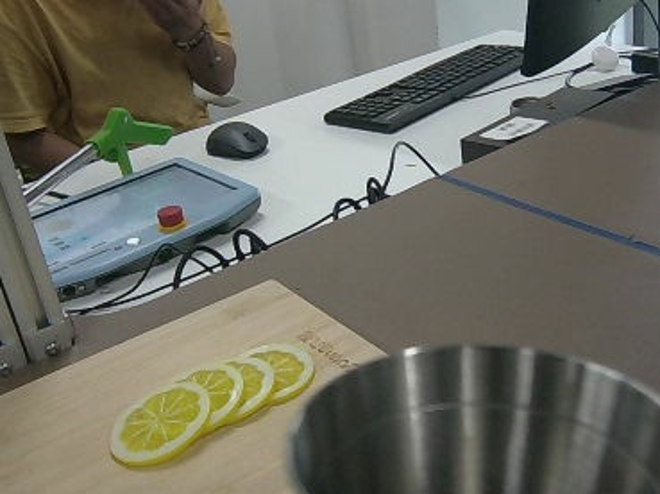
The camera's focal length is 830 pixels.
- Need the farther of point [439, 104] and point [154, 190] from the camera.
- Point [439, 104]
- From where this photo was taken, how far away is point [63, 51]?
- ~1.619 metres
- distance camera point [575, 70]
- ~1.375 metres
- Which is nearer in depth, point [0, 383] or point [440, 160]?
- Point [0, 383]
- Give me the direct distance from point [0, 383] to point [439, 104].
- ~0.903 metres
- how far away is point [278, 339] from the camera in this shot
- ~0.549 metres
